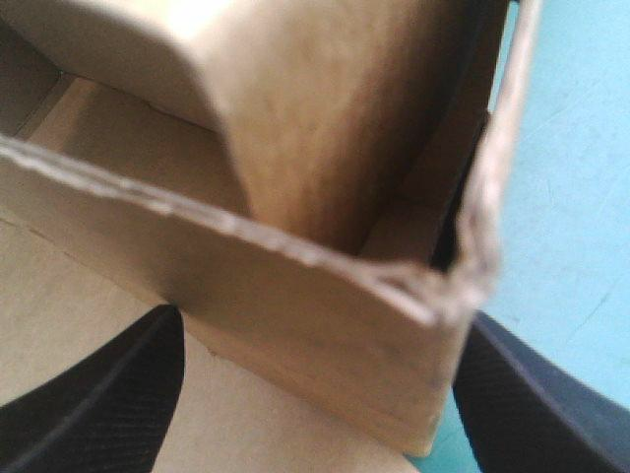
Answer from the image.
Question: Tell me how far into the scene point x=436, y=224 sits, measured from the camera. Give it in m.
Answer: 0.227 m

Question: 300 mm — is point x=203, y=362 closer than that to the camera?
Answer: yep

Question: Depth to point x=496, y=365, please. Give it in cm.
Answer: 9.7 cm

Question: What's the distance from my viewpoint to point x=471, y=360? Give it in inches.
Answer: 4.3 in

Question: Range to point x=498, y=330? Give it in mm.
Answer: 106 mm

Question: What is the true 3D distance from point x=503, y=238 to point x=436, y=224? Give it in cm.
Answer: 3.1 cm

